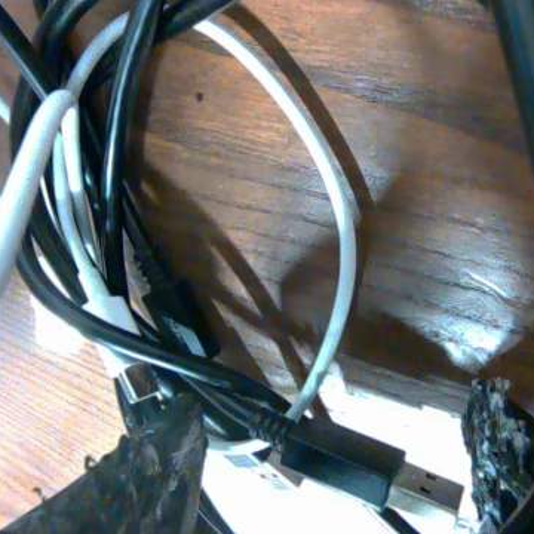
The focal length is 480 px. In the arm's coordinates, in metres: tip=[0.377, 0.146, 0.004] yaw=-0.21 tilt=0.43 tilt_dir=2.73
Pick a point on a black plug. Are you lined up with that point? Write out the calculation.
Black plug: at (344, 463)
Where the gripper would land: (336, 422)
Gap right in the picture ~ 0.004 m
Gap up in the picture ~ -0.005 m
Picture right, in the arm's axes = (cos(yaw), sin(yaw)) = (cos(-0.21), sin(-0.21)) = (0.978, -0.208)
Picture up, in the arm's axes = (-sin(yaw), cos(yaw)) = (0.208, 0.978)
Move = gap right * picture right + gap up * picture up = 0.004 * (0.978, -0.208) + (-0.005) * (0.208, 0.978) = (0.003, -0.006) m
Target = tip + move = (0.377, 0.146) + (0.003, -0.006) = (0.380, 0.140) m
Distance to move = sqrt(0.003**2 + (-0.006)**2) = 0.007 m
Lined up (within 0.02 m)? 0.007 < 0.02, so yes
